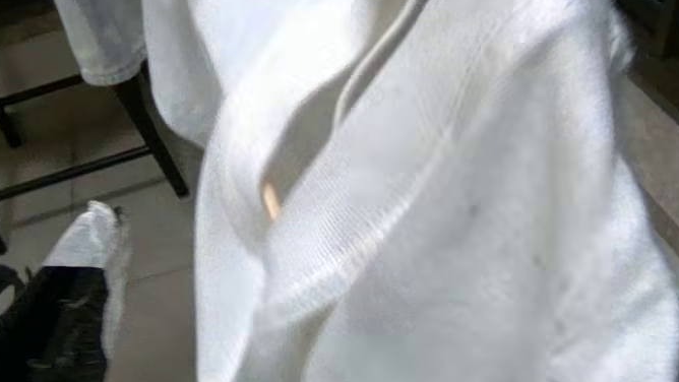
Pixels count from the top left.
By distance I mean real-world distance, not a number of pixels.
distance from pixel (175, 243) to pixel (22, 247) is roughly 0.33 meters
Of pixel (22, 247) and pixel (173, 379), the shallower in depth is pixel (173, 379).
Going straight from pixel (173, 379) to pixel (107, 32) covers 0.52 meters.
